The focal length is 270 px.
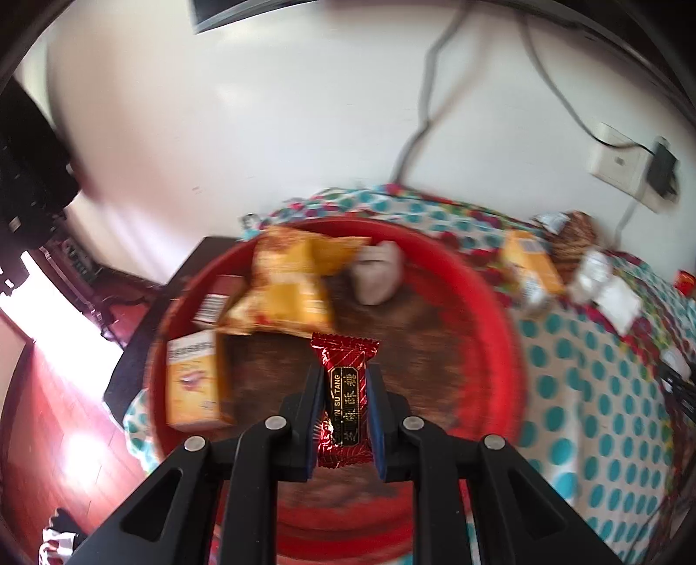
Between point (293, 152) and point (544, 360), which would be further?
point (293, 152)

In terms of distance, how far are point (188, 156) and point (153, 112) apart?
0.149 m

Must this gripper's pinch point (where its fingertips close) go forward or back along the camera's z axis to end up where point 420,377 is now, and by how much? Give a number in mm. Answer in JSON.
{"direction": "forward", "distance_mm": 82}

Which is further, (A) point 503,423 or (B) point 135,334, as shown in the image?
(B) point 135,334

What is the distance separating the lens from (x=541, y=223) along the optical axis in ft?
0.951

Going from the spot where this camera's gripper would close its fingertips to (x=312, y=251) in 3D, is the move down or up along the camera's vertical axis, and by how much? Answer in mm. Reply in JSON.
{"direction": "up", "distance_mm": 77}

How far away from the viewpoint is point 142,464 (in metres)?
0.183

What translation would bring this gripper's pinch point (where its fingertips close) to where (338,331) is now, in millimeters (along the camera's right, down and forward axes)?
(-5, -5, 117)

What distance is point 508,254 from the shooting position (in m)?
0.252

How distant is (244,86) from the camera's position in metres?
0.297

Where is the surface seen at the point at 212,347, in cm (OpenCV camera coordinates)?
(-11.4, 4.1, 21.1)

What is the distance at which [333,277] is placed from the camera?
0.288m

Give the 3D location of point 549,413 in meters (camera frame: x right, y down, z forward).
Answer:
(0.185, 0.101, 0.171)

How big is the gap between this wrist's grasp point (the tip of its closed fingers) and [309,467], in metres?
0.069

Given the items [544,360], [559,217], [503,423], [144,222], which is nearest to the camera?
[503,423]

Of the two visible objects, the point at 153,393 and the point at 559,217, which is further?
the point at 559,217

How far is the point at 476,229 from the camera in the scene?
0.321 m

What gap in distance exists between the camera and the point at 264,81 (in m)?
0.286

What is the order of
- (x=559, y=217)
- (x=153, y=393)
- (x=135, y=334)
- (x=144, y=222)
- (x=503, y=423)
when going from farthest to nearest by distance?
(x=144, y=222)
(x=135, y=334)
(x=559, y=217)
(x=153, y=393)
(x=503, y=423)

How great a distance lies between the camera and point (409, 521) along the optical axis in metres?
0.137

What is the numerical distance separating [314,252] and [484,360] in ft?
0.588

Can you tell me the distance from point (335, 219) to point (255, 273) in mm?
107

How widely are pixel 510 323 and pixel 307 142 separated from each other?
14.61 inches

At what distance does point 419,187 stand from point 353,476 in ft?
1.237

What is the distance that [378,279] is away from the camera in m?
0.244

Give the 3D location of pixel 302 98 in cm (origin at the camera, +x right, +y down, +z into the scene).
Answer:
(-6.0, -29.2, 30.2)

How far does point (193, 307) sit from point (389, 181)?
32.2 cm
